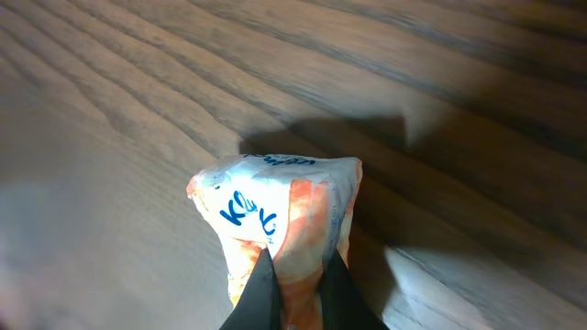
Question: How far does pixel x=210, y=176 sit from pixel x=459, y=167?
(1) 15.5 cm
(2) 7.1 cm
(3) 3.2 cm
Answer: 2

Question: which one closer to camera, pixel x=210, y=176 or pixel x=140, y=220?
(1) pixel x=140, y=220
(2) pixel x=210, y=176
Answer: 2

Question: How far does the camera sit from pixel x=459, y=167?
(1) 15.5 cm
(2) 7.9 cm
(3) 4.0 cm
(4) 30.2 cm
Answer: 2

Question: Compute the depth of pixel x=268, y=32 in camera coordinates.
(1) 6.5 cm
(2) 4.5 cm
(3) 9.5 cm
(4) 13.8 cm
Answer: 3

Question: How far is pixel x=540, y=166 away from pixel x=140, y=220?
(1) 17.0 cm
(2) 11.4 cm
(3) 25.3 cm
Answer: 1

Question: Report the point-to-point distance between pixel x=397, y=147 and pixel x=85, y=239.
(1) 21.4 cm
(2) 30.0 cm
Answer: 1

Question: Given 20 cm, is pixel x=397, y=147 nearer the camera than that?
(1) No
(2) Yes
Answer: 2

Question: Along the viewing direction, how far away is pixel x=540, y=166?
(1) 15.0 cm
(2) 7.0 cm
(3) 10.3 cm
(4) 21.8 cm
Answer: 2

